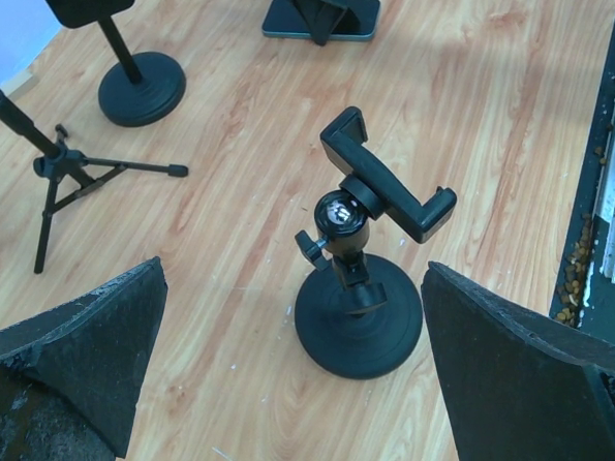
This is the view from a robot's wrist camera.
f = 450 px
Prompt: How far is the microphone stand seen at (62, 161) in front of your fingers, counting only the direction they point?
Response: Approximately 240 millimetres.

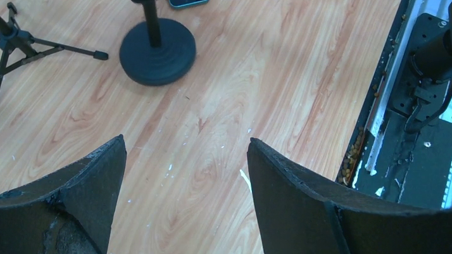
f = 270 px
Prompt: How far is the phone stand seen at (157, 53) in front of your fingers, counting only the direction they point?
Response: Approximately 221 millimetres.

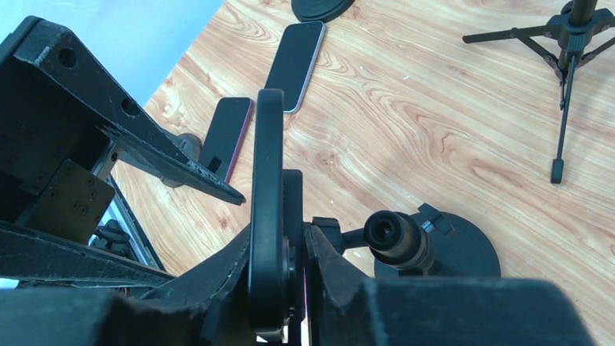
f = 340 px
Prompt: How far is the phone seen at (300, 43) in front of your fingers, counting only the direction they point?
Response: Approximately 403 millimetres.

